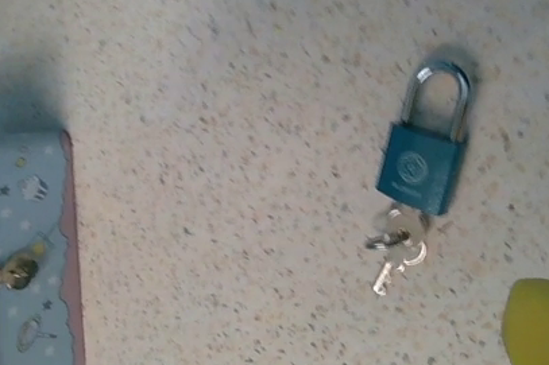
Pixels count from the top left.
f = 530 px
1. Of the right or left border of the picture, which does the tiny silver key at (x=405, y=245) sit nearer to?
right
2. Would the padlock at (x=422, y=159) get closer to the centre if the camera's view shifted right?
yes
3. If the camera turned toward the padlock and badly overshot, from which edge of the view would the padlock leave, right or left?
left
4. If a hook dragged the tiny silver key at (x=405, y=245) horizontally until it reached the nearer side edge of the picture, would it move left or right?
right
